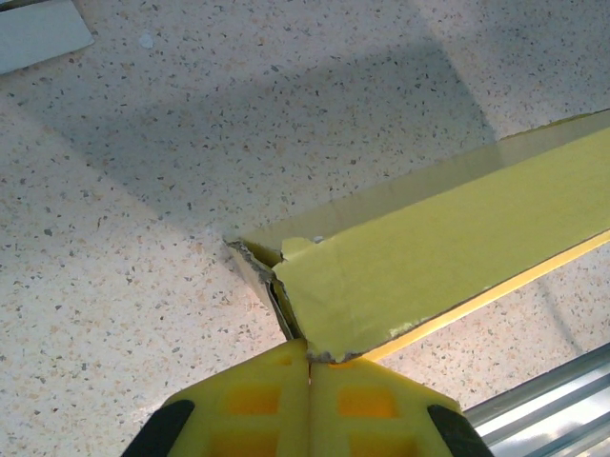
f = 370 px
The spot at (303, 173) vs the box near (438, 243): is the first one nearer the camera?
A) No
B) Yes
A) No

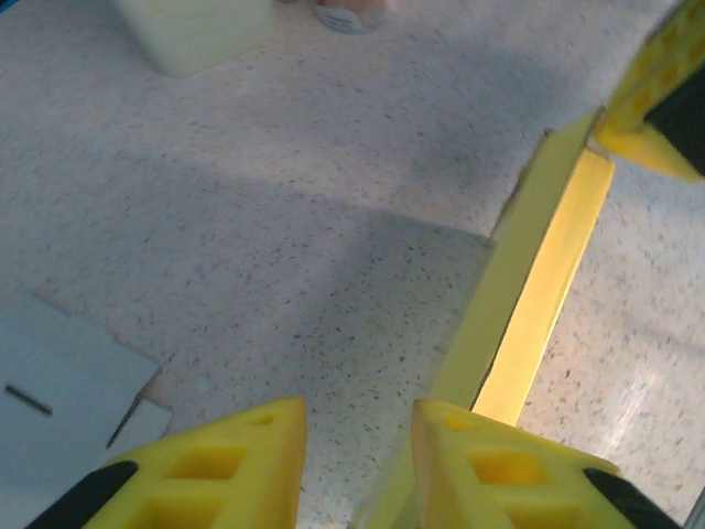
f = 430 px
The spot at (368, 181) vs the spot at (686, 161): is the first one nearer the camera?
A) Yes
B) No
B) No

